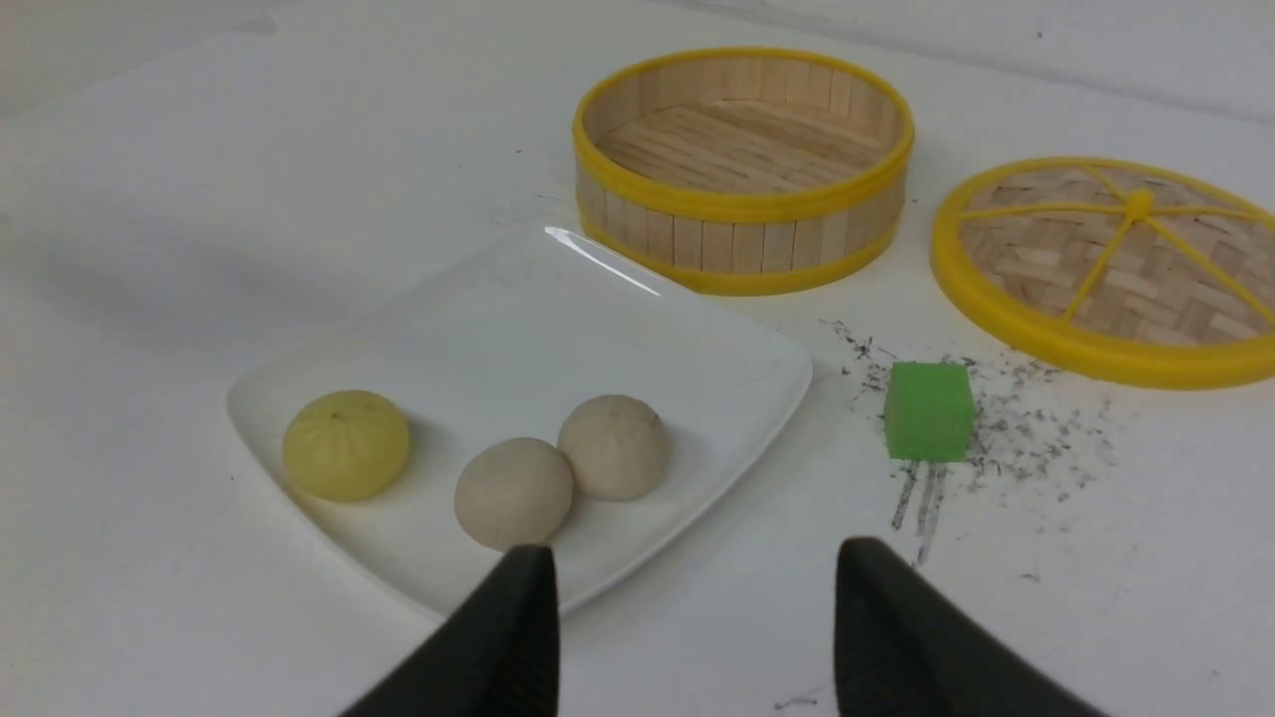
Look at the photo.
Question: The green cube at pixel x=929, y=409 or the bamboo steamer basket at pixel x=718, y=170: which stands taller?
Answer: The bamboo steamer basket.

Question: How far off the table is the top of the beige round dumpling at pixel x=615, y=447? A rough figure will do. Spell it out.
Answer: Five centimetres.

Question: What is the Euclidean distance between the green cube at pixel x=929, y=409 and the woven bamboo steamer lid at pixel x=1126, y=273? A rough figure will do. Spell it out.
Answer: Seventeen centimetres.

